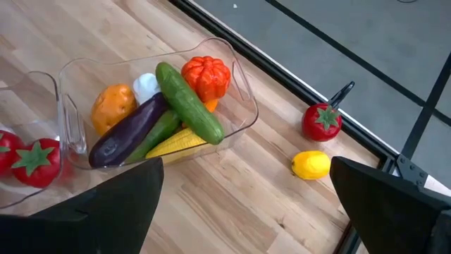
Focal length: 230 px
1. Would pushing the lemon to the right, as seen from the camera, move it toward the tomato seen at (36, 165)?
a) yes
b) no
b
2. Scrolling through this picture from its upper end, which of the green cucumber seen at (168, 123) or the lemon do you come across first?
a) the lemon
b) the green cucumber
b
3. After turning the image a quarter turn clockwise, would the lemon sit above or below the green cucumber?
a) below
b) above
a
4. If someone looked at this image through the back of the sheet, on which side of the tomato seen at (36, 165) would they see the green cucumber, left or right?
a) right
b) left
b
5. If the eggplant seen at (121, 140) were shoved to the left across the picture, would it head toward the edge or the middle?
a) the edge
b) the middle
a
